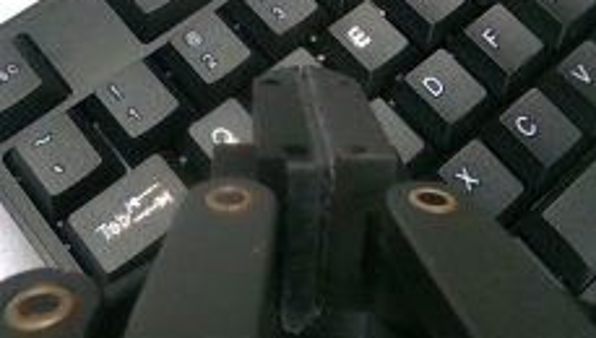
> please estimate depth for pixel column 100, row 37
12.0 cm
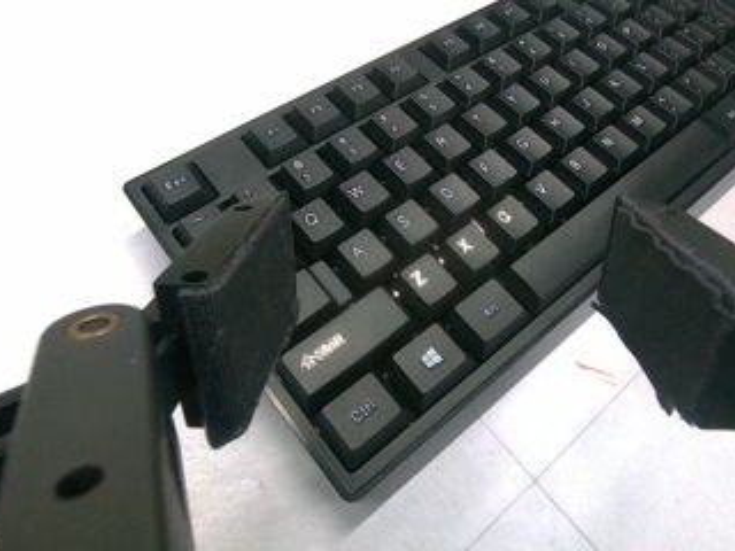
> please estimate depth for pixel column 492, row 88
19.3 cm
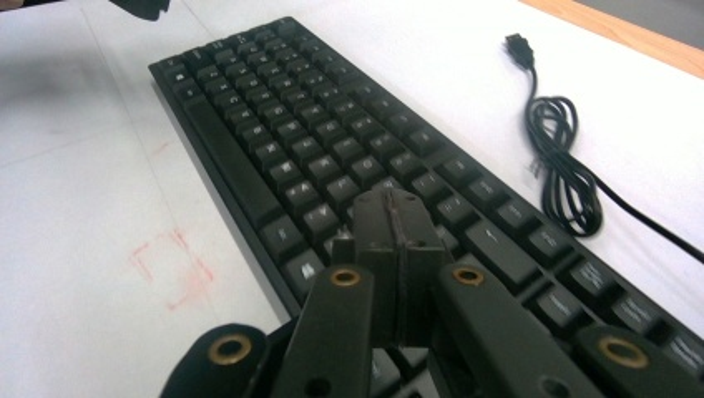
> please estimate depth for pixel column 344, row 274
7.2 cm
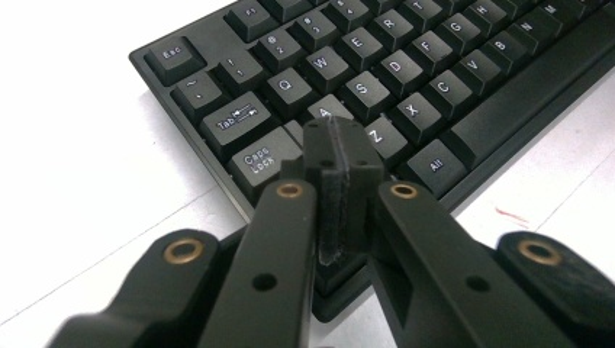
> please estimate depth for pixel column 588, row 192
13.1 cm
